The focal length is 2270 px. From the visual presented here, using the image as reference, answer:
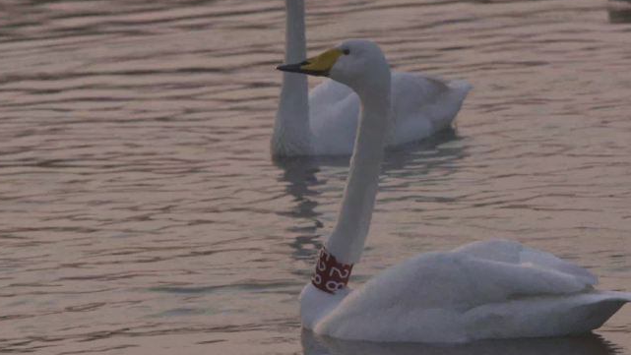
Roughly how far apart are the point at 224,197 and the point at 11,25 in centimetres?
806

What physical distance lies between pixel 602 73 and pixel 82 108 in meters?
4.28

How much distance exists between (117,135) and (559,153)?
3548 millimetres

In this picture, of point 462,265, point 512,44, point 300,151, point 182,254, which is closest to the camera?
point 462,265

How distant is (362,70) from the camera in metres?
11.5

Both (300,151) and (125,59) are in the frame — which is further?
(125,59)

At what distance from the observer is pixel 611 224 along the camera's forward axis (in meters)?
13.5

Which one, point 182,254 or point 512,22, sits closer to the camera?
point 182,254

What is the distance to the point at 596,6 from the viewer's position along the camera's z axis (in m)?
22.6

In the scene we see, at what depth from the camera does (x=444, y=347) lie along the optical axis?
11202 mm

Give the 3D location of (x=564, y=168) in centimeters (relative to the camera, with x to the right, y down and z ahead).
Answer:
(169, -6, 1541)

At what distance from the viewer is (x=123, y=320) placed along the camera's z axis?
11864mm

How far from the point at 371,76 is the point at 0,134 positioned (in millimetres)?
6590

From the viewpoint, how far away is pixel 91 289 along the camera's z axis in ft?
41.1

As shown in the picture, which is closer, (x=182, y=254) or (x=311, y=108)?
(x=182, y=254)

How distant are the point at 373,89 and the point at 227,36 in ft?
32.7

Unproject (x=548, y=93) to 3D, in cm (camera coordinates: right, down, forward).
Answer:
(186, -67, 1810)

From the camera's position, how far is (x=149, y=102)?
61.2 feet

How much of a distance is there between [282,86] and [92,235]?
3.33 meters

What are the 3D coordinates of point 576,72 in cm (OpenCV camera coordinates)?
(217, -88, 1885)

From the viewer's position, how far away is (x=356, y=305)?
1136 cm

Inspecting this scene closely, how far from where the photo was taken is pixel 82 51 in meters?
21.0

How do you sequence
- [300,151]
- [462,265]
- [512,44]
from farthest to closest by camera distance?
[512,44]
[300,151]
[462,265]
